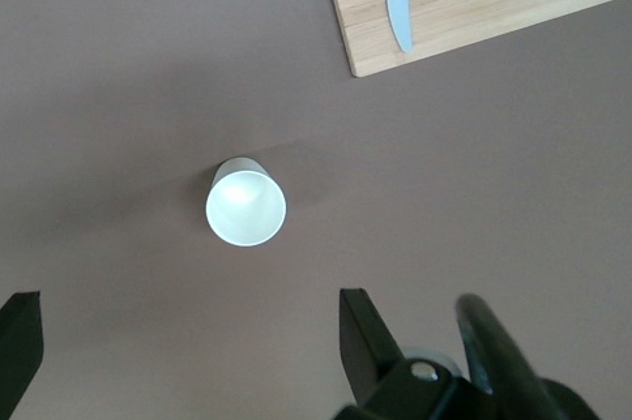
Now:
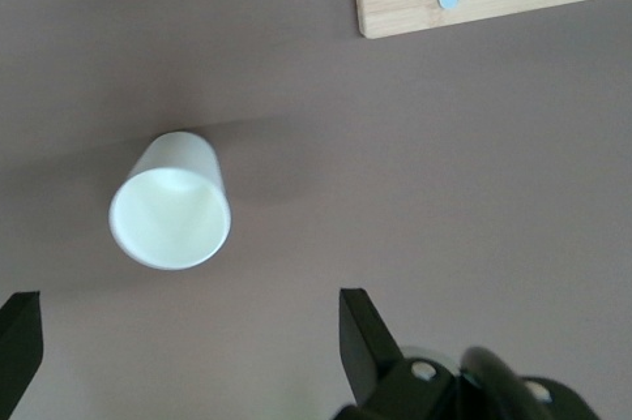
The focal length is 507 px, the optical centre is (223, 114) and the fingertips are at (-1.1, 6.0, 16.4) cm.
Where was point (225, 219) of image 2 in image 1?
[283, 205]
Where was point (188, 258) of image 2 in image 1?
[260, 237]
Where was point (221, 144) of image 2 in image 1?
[268, 162]
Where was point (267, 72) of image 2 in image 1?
[294, 108]
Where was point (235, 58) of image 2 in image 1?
[272, 101]
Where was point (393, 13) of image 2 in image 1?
[372, 59]
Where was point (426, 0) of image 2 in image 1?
[392, 48]
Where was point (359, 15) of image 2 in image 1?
[350, 62]
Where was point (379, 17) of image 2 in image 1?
[363, 62]
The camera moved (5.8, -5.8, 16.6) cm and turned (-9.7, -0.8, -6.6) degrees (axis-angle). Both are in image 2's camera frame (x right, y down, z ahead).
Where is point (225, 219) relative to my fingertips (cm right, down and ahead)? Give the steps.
In image 1: (283, 205)
Lens distortion: small
With the camera's turn undone = (283, 205) rotated by (9.7, 0.8, 6.6) degrees = (283, 125)
Disparity in y = 125 - 219 = -94 px
Pixels from centre = 125 - 114 = 11 px
Depth = (focal length * move down - pixels from centre * move ahead) / disparity = (507 * (-5.8) - 11 * 16.6) / (-94) = (-2940.6 - 182.6) / (-94) = -3123.2 / (-94) = 33.2 cm
Right of the camera = (x - centre x) * depth / focal length = (225 - 223) * 33.2 / 507 = 0.1 cm
Down from the camera = (y - centre y) * depth / focal length = (219 - 114) * 33.2 / 507 = 6.9 cm
From the fingertips = (right, down, depth) - fingertips = (0.1, 6.9, 33.2) - (-1.1, 6.0, 16.4) = (1.2, 0.9, 16.8) cm
Between the fingers? no
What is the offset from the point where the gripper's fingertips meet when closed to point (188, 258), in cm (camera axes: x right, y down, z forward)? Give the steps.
In image 1: (260, 237)
Lens distortion: small
With the camera's turn undone = (260, 237) rotated by (9.7, 0.8, 6.6) degrees = (257, 153)
Disparity in y = 153 - 258 = -105 px
Pixels from centre = 153 - 114 = 39 px
Depth = (focal length * move down - pixels from centre * move ahead) / disparity = (507 * (-5.8) - 39 * 16.6) / (-105) = (-2940.6 - 647.4) / (-105) = -3588 / (-105) = 34.2 cm
Right of the camera = (x - centre x) * depth / focal length = (188 - 223) * 34.2 / 507 = -2.4 cm
Down from the camera = (y - centre y) * depth / focal length = (258 - 114) * 34.2 / 507 = 9.7 cm
From the fingertips = (right, down, depth) - fingertips = (-2.4, 9.7, 34.2) - (-1.1, 6.0, 16.4) = (-1.3, 3.7, 17.8) cm
Between the fingers? no
